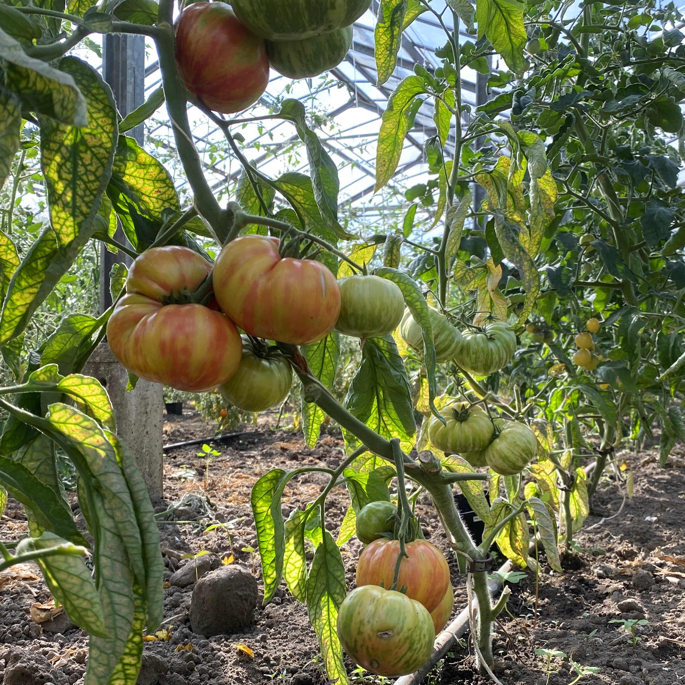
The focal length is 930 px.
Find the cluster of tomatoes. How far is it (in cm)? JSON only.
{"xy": [228, 301], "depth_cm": 71.8}
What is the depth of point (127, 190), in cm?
80.2
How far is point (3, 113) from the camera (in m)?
0.642
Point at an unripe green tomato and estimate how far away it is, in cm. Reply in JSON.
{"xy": [257, 382], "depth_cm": 76.0}
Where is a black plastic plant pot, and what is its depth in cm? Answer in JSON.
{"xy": [471, 517], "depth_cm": 166.8}
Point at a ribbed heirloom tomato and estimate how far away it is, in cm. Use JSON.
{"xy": [171, 324], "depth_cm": 70.3}
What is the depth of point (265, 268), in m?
0.712
